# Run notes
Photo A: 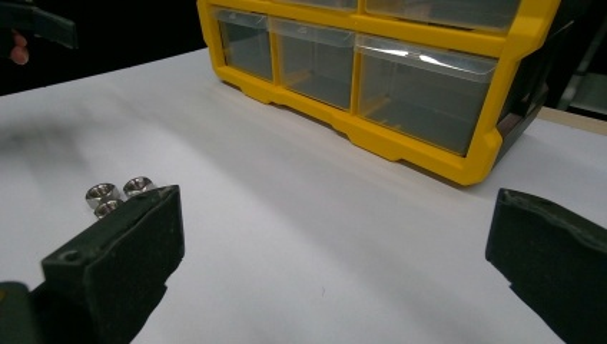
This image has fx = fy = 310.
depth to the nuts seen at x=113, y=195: 25.6 cm
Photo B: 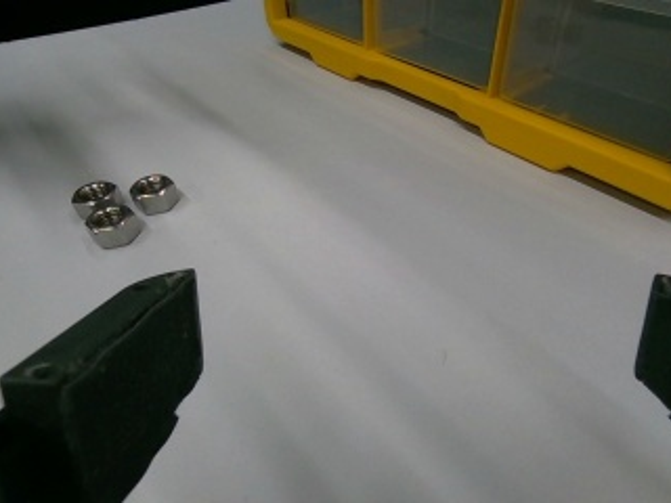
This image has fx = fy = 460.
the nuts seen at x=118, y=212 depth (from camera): 24.1 cm
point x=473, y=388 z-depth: 16.2 cm
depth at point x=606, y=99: 23.2 cm
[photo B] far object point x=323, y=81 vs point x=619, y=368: point x=323, y=81
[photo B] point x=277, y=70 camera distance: 40.6 cm
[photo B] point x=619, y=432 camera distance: 14.5 cm
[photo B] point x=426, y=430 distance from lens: 15.3 cm
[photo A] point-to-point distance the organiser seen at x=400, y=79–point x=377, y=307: 18.6 cm
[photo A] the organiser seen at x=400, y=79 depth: 26.8 cm
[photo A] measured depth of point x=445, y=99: 24.8 cm
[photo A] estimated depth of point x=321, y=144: 32.7 cm
